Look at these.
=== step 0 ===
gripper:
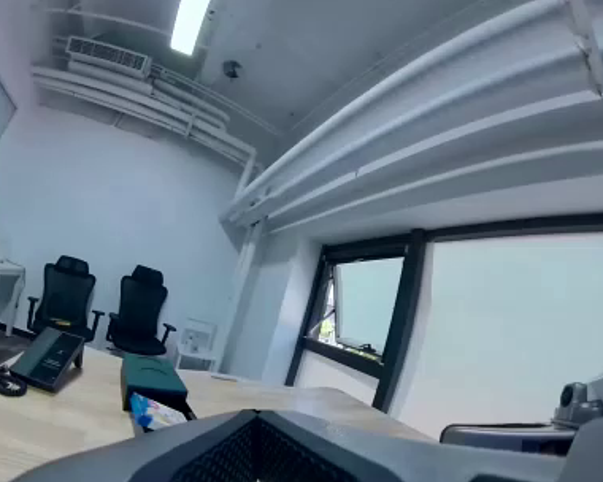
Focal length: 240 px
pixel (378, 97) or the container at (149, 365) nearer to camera The container at (149, 365).
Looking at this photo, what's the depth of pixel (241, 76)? 2.41 metres.
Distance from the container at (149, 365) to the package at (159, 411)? 0.24 metres.
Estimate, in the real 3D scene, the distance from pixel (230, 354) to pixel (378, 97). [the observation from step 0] 2.64 metres.
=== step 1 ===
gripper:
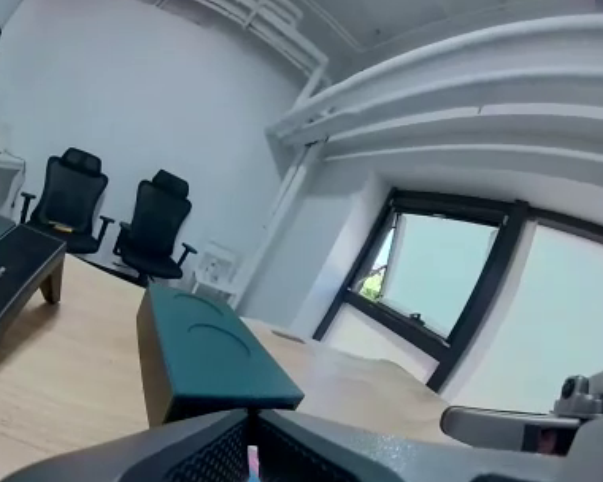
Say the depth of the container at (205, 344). 0.23 metres.
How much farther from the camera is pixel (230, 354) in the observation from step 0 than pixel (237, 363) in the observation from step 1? 2.20 metres.
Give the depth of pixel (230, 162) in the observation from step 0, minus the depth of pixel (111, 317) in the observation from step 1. 2.83 metres.
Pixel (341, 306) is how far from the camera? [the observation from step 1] 1.81 metres.
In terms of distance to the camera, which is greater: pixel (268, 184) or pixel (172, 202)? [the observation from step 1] Pixel (268, 184).
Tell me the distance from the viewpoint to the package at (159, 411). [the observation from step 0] 0.34 metres.
